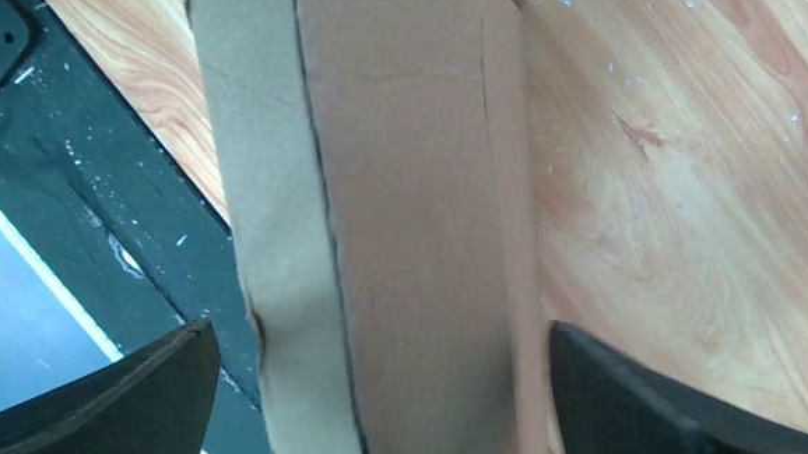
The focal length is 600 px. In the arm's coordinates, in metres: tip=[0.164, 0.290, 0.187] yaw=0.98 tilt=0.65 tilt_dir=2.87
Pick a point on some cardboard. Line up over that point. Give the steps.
Cardboard: pixel (361, 57)
Going straight down, the gripper lands at: (358, 332)
Offset right in the image ≈ 0.011 m
Offset up in the image ≈ 0.063 m
Image right, in the arm's axes = (cos(yaw), sin(yaw)) = (cos(0.98), sin(0.98)) = (0.557, 0.830)
Image up, in the arm's axes = (-sin(yaw), cos(yaw)) = (-0.830, 0.557)
Move = offset right × image right + offset up × image up = 0.011 × (0.557, 0.830) + 0.063 × (-0.830, 0.557) = (-0.046, 0.044) m
Goal = tip + move = (0.164, 0.290) + (-0.046, 0.044) = (0.118, 0.334) m
Length of the move = √((-0.046)² + 0.044²) = 0.064 m
Lined up before the move (within 0.02 m)? 0.064 ≥ 0.02, so no
